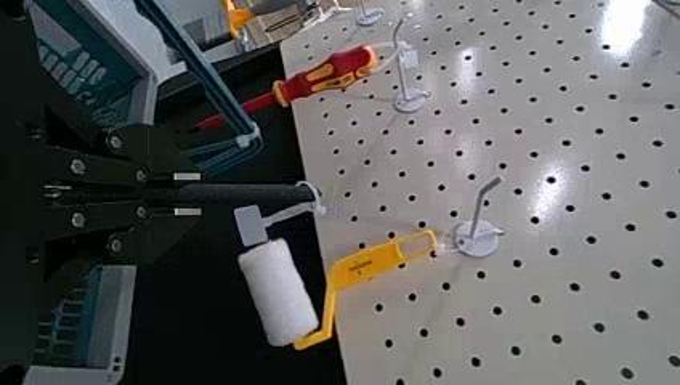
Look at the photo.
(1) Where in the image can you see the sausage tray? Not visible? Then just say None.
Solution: None
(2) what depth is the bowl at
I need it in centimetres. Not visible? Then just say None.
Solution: None
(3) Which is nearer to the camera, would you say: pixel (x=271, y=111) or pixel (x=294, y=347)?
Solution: Between pixel (x=294, y=347) and pixel (x=271, y=111), the nearer to the camera turns out to be pixel (x=294, y=347).
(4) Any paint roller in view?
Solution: yes
